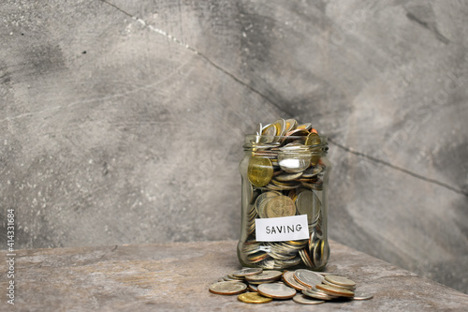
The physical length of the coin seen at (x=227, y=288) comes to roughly 0.9 inches.
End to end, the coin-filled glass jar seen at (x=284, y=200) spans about 3.6 inches.
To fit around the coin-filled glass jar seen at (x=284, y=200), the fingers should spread 2.3 inches.
